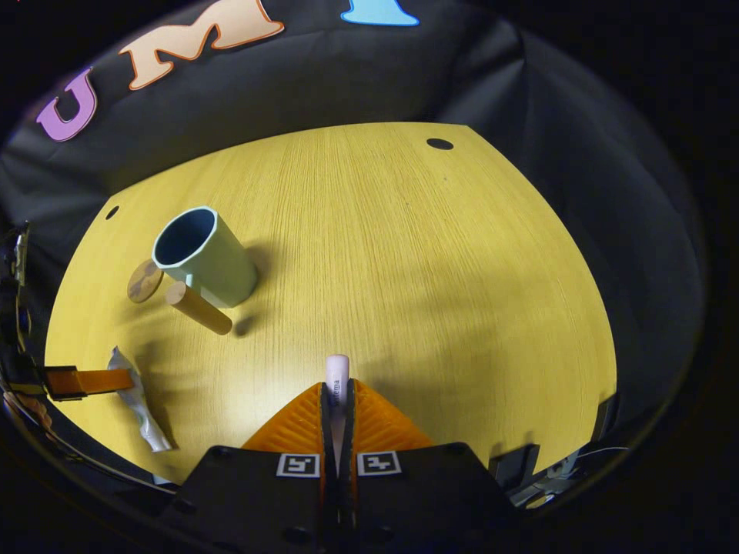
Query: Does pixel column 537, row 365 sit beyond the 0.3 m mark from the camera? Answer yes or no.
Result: No
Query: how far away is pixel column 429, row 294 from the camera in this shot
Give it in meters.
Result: About 0.249 m
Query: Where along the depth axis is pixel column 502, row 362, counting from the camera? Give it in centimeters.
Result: About 20.8 cm
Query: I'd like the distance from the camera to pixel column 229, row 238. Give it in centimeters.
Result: About 20.2 cm
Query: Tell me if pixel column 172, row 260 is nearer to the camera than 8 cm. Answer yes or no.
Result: No
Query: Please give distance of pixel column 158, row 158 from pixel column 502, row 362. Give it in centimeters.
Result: About 85.0 cm
